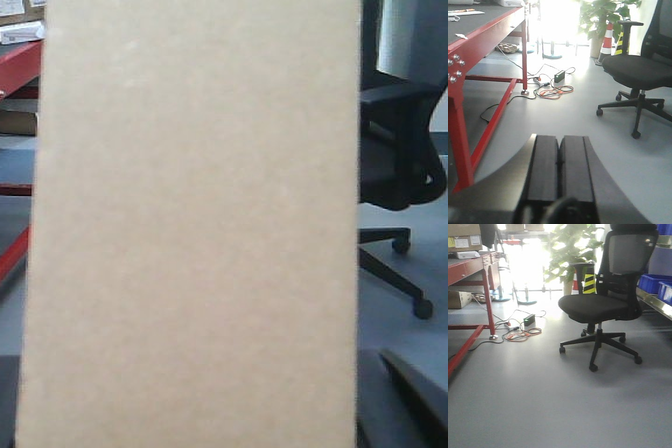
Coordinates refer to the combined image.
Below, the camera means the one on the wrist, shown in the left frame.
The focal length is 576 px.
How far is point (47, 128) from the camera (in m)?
0.08
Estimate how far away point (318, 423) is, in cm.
7.9
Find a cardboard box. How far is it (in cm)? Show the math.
Position in the image: (189, 253)
Edge pixels: (29, 250), (355, 254)
Apparent size = √((355 − 29)² + (254 − 250)²) = 326 px
Actual size ≈ 4.6 cm
Depth = focal length × actual size / apparent size = 576 × 4.6 / 326 = 8.1 cm
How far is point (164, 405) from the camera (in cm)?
8.1
